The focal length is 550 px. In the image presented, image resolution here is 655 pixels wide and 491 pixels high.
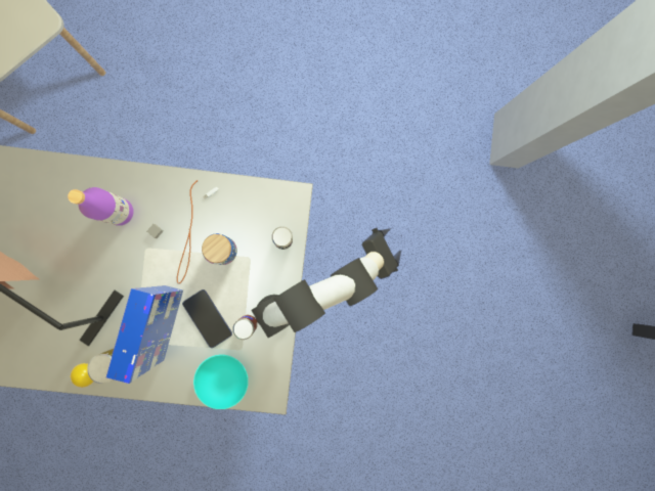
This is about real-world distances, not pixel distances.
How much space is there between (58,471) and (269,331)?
1.500m

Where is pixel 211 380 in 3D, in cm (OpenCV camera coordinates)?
(-31.2, 36.2, 147.8)

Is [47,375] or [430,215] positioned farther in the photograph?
[430,215]

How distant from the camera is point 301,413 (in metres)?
2.316

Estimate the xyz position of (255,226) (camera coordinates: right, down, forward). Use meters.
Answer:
(-0.198, -0.052, 1.510)

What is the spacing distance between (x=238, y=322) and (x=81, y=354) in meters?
0.460

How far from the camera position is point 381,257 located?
129.4cm

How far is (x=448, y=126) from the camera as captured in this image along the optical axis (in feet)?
7.927

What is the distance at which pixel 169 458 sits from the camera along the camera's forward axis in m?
2.275

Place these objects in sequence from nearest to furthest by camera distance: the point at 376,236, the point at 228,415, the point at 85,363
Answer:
the point at 376,236 → the point at 85,363 → the point at 228,415

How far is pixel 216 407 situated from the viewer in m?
1.434

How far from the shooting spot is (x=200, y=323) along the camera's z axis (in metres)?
1.479

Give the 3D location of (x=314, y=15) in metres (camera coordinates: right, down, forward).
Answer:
(-0.056, -1.006, 2.406)

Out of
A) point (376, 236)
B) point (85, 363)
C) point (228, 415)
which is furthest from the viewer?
point (228, 415)

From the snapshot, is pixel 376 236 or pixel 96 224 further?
pixel 96 224

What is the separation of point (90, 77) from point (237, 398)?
1621 mm

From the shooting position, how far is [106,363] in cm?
136.2

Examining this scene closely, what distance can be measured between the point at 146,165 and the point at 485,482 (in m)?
1.897

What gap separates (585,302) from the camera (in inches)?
94.99

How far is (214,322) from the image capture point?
148.2 centimetres

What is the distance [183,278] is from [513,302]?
1.511 metres

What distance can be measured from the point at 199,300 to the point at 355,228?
102.7cm

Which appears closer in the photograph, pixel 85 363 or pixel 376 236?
pixel 376 236
